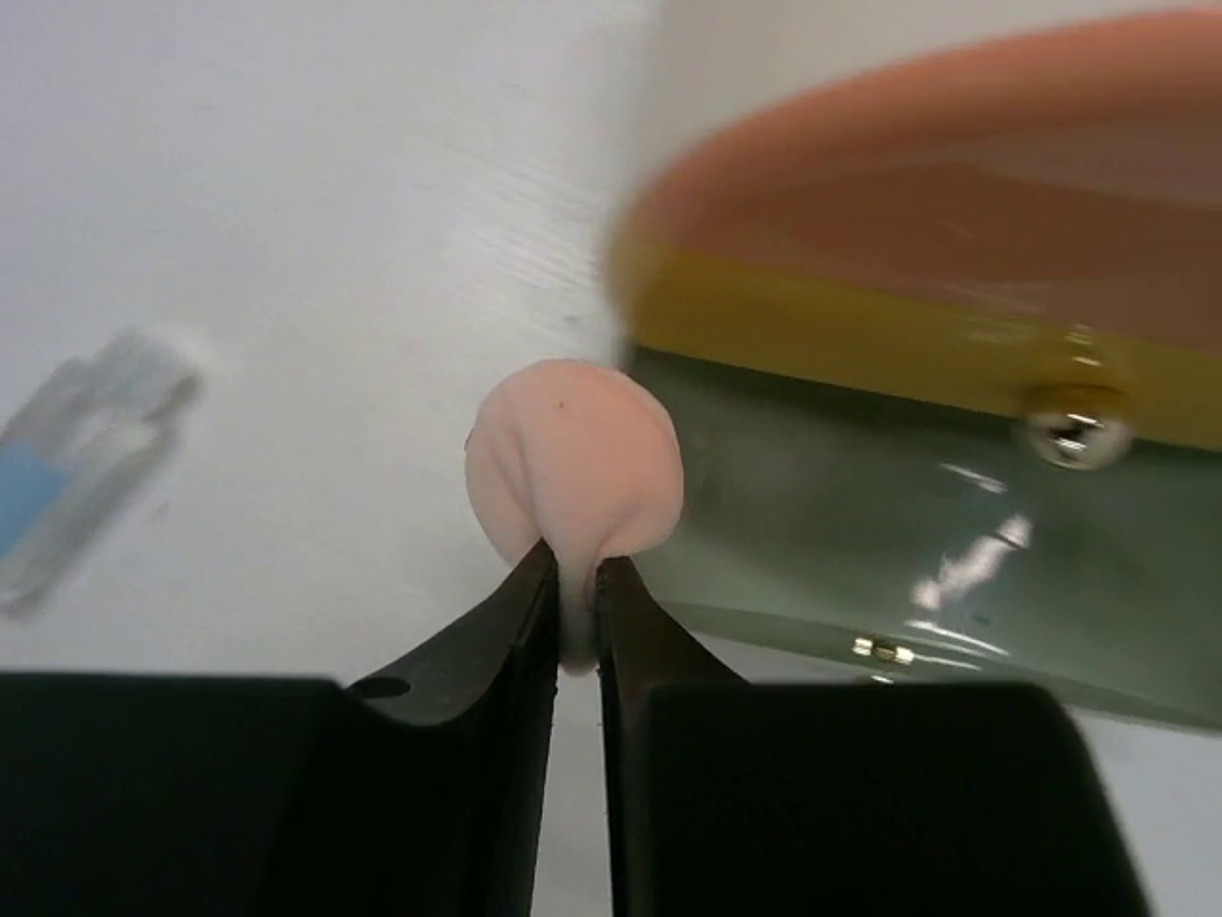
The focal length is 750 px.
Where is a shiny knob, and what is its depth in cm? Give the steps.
Position in the image: (1075, 425)
Endpoints: (1077, 386), (1077, 469)
Apparent span = 469 − 386 = 83 px
Real span ≈ 2.0 cm
Distance from the camera = focal length × real span ÷ apparent span = 750 × 2.0 ÷ 83 = 18.1 cm
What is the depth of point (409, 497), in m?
0.305
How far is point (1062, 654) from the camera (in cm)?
30.3
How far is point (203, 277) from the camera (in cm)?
30.7
